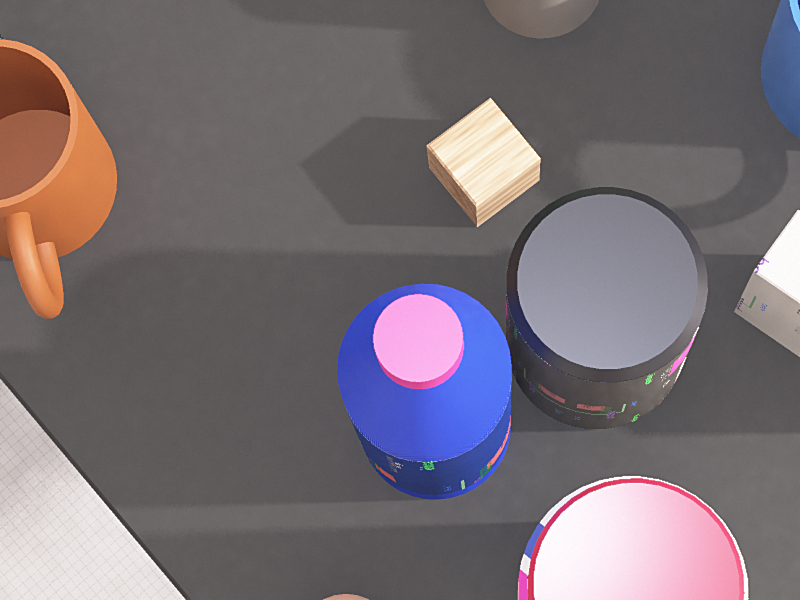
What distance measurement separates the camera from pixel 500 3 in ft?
2.861

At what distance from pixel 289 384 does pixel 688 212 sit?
183 millimetres

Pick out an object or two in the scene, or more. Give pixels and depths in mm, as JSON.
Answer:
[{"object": "cube", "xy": [483, 162], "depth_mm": 847}, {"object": "mug", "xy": [31, 156], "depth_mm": 888}]

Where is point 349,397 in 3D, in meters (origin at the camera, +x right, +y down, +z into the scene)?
(-0.018, 0.035, 0.735)

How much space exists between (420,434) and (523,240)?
0.284 feet

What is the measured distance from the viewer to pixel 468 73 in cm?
89.1

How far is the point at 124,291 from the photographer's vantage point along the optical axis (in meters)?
0.877

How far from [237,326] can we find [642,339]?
0.652 ft

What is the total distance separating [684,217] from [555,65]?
3.43 inches

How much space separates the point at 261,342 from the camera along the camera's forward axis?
86.8cm

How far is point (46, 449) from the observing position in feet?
5.724

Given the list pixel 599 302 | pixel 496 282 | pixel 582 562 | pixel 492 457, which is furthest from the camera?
pixel 496 282

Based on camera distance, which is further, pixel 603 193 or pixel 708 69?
pixel 708 69

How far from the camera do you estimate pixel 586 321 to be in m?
0.751

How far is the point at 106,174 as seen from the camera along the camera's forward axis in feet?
2.838

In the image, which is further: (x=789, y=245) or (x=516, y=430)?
(x=516, y=430)

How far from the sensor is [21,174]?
887 mm

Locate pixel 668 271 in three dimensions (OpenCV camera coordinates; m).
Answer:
(0.098, -0.010, 0.754)
